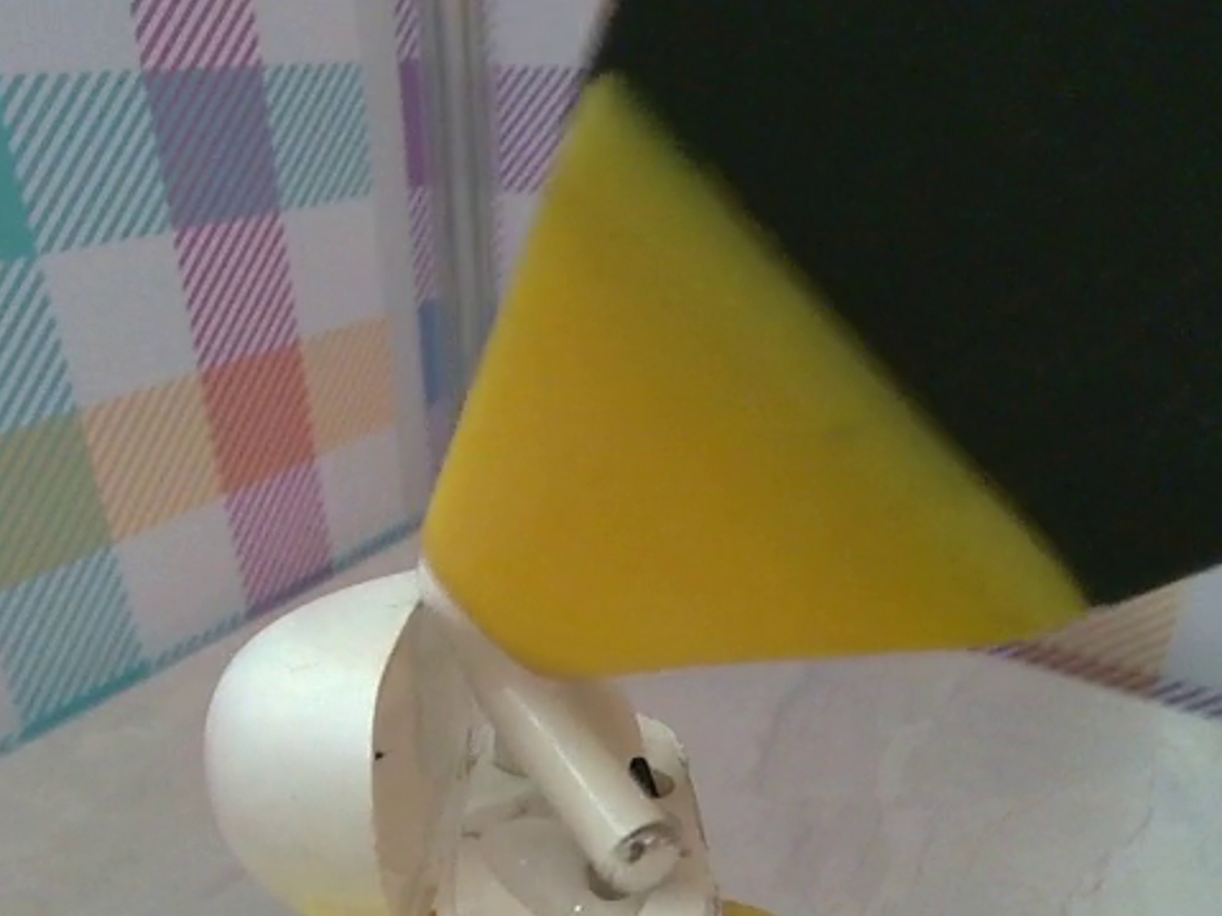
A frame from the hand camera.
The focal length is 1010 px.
What's the minimum gripper opening that fits around the lid (centimetres)? Format: JSON
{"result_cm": 1.8}

